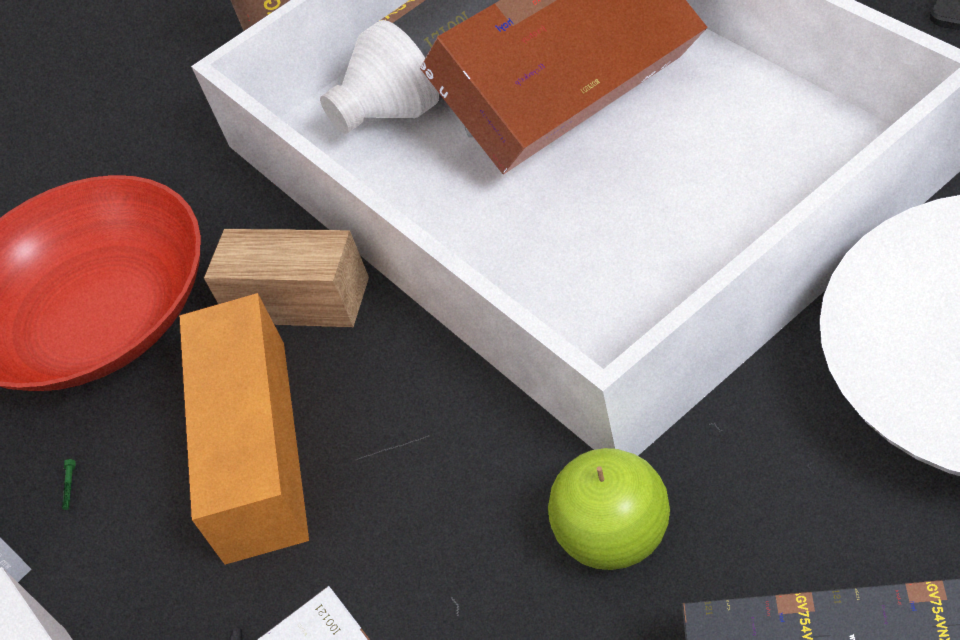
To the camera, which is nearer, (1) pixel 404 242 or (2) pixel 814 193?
(2) pixel 814 193

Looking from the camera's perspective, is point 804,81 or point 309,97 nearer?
point 804,81

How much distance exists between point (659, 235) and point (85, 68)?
19.73 inches

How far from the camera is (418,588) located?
2.200 ft

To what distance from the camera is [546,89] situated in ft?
2.589

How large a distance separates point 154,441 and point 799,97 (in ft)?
1.512

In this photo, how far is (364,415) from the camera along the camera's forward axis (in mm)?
748

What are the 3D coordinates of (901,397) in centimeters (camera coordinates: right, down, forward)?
(22.1, 4.1, 67.7)

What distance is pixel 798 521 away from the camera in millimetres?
652

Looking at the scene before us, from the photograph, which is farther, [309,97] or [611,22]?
[309,97]

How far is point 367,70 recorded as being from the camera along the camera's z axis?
2.794 ft

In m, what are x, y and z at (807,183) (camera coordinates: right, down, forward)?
(0.200, -0.083, 0.787)

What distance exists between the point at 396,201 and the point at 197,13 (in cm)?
30.2

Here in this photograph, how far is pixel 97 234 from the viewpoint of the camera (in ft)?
2.851

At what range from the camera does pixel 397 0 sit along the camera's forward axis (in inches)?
36.97

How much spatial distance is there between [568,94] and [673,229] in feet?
0.346

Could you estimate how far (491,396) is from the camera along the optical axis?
73.8 centimetres
